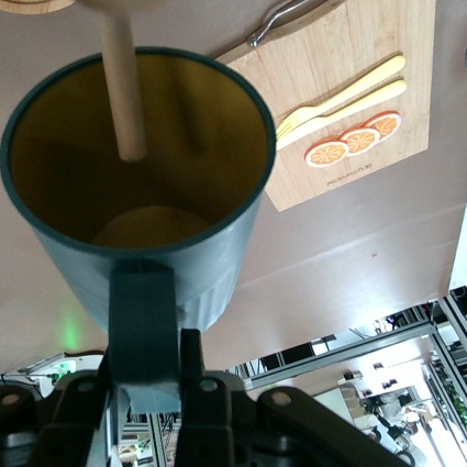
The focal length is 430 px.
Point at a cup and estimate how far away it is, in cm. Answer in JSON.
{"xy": [190, 269], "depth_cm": 12.1}
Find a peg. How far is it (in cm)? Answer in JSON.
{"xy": [122, 89], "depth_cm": 13.9}
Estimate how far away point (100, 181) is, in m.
0.187
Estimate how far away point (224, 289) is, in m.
0.150
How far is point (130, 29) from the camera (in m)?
0.124
